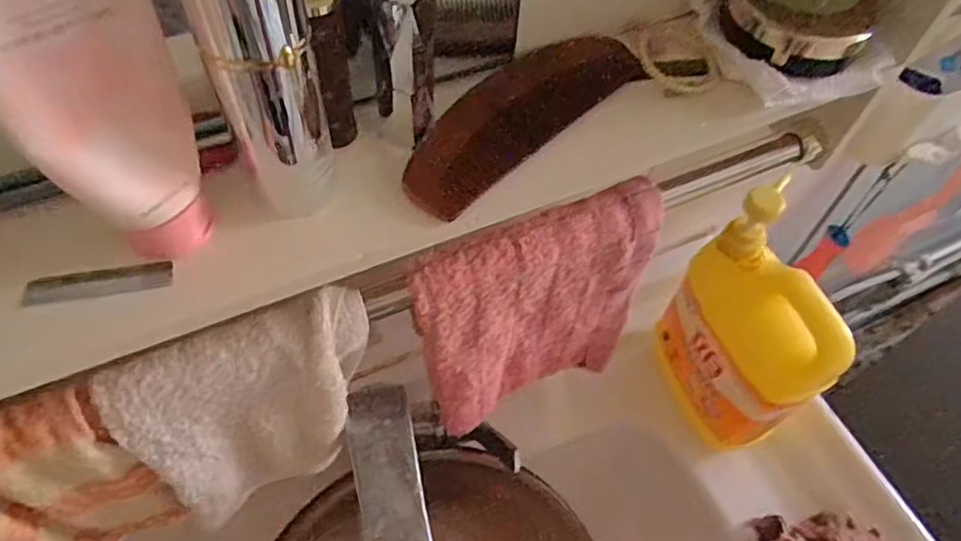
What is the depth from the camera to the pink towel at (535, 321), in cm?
45.9
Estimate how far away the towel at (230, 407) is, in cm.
38.8
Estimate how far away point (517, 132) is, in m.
0.33
